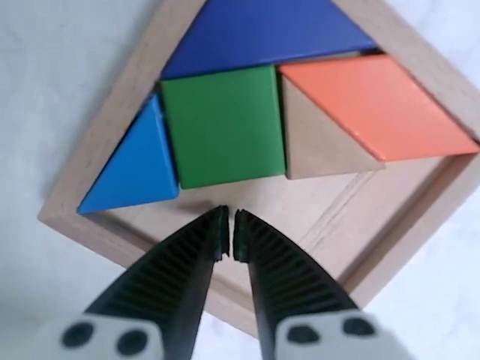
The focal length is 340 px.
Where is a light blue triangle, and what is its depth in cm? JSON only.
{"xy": [131, 169], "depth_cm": 11.4}
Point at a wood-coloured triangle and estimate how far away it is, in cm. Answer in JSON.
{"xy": [319, 143], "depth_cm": 11.5}
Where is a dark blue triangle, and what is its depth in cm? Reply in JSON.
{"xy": [262, 34], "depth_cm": 10.5}
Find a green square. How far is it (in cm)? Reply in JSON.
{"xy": [223, 124], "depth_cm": 11.1}
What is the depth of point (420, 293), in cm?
14.7
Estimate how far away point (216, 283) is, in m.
0.139
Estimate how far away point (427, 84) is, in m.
0.112
